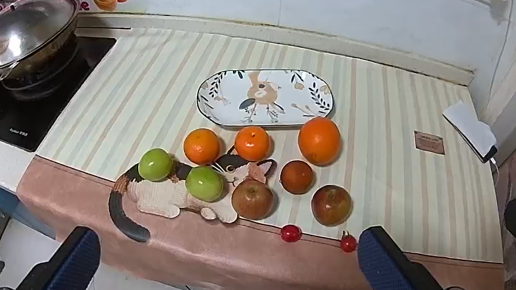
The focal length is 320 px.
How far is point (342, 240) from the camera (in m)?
0.46
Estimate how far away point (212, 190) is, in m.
0.50
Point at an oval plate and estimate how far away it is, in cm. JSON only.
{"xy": [275, 97], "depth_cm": 65.9}
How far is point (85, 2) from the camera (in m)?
0.84
